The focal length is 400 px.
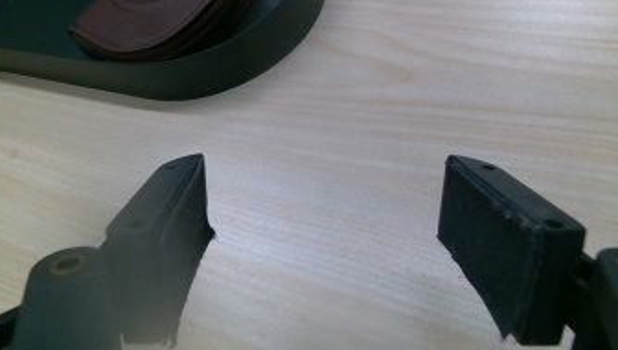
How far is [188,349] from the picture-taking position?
152 millimetres

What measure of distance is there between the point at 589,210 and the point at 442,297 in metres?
0.061

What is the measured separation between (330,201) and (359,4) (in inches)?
4.60

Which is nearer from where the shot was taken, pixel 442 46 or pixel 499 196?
pixel 499 196

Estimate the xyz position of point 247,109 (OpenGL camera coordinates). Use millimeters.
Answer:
(-31, 33, -200)

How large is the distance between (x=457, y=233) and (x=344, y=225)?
0.068 meters

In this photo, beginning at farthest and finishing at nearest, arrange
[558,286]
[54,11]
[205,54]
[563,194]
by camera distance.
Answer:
[54,11] → [205,54] → [563,194] → [558,286]

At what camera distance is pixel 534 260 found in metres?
0.071

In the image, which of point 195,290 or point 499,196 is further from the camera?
point 195,290

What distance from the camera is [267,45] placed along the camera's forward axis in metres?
0.196

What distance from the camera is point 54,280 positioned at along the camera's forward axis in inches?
2.35

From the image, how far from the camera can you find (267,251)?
0.164 metres

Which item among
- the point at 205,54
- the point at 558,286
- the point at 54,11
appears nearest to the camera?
the point at 558,286

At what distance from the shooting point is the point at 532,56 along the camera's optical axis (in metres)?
0.181

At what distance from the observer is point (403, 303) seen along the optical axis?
14.6 cm

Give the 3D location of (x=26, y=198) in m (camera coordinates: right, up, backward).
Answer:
(-0.148, -0.012, -0.202)

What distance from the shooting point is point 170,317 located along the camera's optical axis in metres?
0.075

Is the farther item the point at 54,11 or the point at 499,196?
the point at 54,11

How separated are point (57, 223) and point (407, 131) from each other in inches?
6.78

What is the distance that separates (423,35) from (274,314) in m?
0.148

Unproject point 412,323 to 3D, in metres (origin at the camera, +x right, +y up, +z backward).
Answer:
(0.036, -0.051, -0.142)

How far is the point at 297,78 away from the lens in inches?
7.97

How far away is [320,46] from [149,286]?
168 mm
